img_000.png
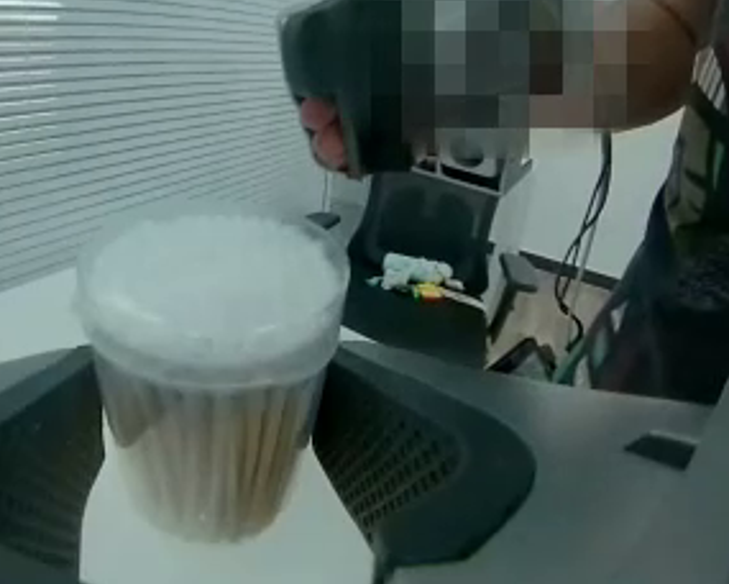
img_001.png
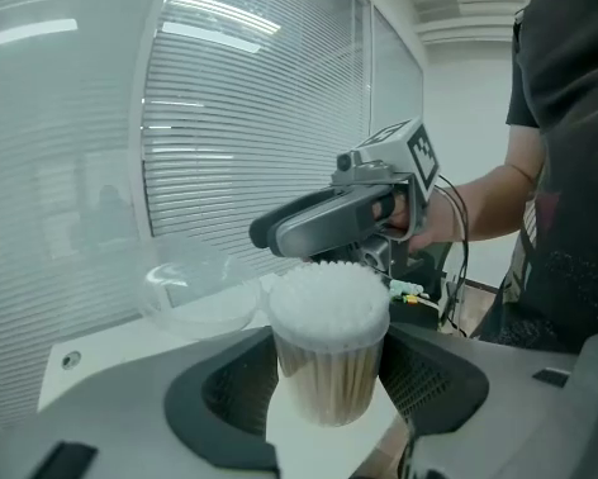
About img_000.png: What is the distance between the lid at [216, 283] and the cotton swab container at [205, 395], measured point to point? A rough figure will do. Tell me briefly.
Just about 2 cm.

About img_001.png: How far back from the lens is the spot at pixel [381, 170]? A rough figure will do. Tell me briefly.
16 cm from the camera.

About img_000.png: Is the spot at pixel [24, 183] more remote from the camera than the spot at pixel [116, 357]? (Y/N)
Y

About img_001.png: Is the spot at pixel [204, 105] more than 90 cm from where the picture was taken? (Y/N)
N

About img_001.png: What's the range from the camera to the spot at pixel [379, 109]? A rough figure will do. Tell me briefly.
Roughly 98 cm.

